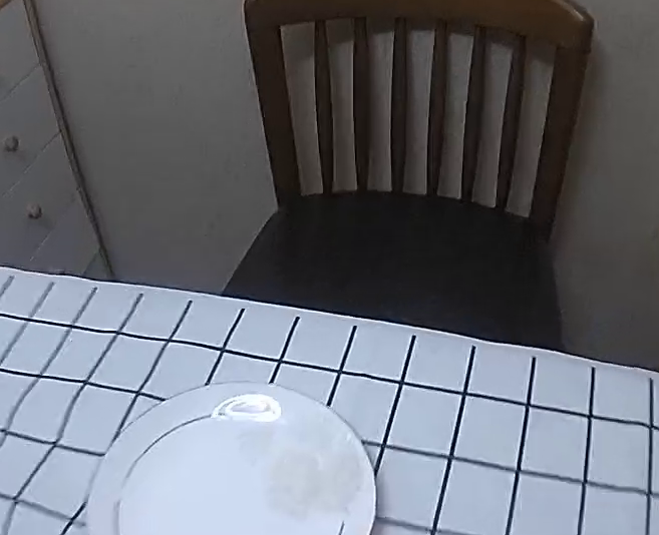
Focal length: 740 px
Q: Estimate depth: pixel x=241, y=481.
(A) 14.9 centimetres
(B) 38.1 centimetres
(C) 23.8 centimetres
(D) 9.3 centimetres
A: B
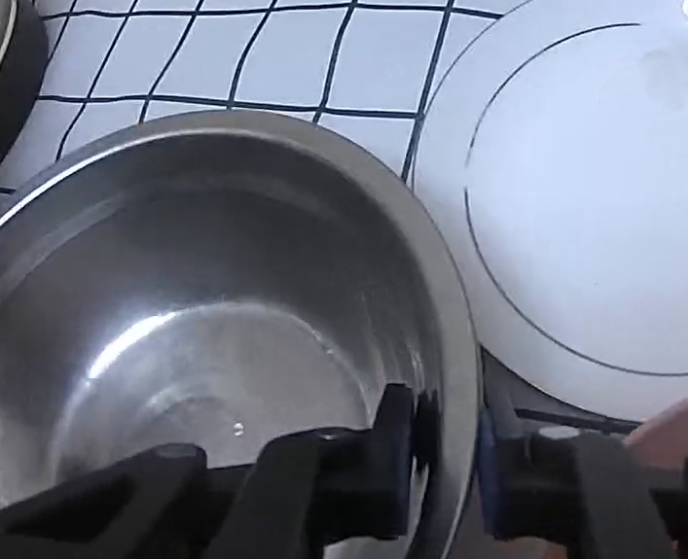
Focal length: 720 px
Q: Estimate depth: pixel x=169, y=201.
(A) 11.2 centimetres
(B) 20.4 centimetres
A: B
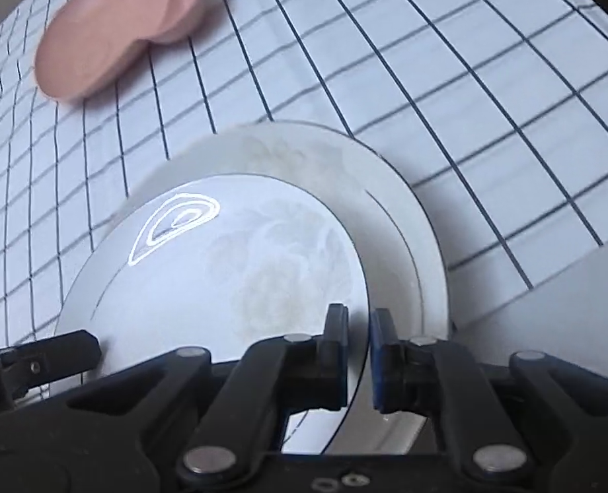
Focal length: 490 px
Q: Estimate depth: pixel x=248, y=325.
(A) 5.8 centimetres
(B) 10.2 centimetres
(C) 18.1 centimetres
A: C
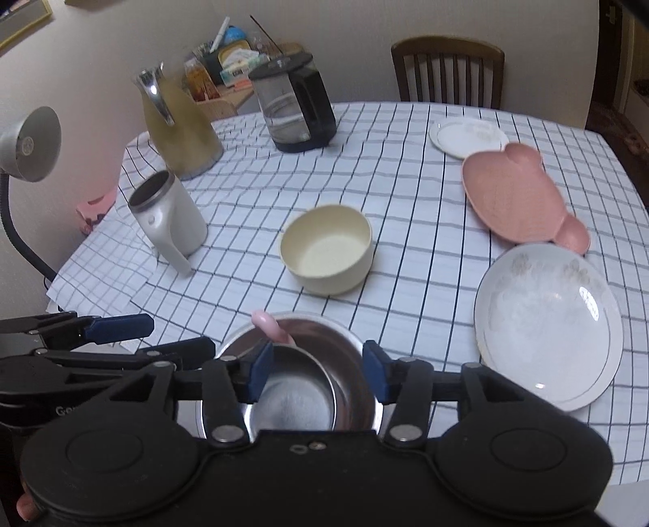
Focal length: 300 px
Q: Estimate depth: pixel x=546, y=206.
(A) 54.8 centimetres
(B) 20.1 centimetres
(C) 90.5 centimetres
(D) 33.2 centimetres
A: D
